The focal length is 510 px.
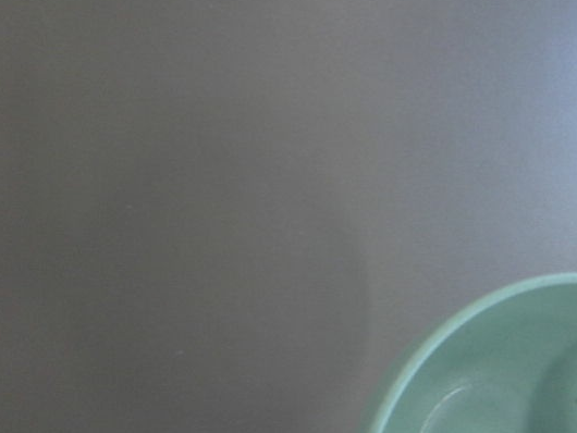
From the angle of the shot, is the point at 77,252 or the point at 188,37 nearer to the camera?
the point at 77,252

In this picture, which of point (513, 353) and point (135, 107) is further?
point (135, 107)

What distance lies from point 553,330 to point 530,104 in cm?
15.3

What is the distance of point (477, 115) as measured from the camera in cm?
28.3

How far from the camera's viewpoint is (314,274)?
246 mm

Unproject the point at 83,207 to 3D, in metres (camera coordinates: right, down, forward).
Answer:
(-0.087, -0.004, 0.218)

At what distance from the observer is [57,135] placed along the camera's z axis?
0.218 meters

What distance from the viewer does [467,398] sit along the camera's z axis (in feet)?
0.679

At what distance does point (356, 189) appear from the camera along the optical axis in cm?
25.8

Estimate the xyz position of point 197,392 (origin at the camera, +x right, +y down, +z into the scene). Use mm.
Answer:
(-40, 77, 223)

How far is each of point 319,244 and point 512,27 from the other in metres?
0.180

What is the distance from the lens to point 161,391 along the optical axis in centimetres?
21.9

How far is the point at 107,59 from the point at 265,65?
0.072 m

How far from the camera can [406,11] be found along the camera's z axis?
27.7 centimetres

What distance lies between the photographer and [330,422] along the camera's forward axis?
24.0 centimetres

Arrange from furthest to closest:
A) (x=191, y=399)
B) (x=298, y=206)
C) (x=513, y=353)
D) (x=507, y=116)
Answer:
(x=507, y=116) > (x=298, y=206) > (x=191, y=399) > (x=513, y=353)

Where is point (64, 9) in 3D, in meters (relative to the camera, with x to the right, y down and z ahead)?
(-0.097, -0.090, 0.225)

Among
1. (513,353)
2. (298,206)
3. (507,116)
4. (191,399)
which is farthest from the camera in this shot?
(507,116)

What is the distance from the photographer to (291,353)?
9.38 inches

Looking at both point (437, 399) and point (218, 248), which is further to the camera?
point (218, 248)

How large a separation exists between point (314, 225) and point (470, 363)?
9.5 cm

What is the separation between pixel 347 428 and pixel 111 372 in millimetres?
112

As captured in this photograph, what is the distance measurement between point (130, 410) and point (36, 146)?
0.384 ft
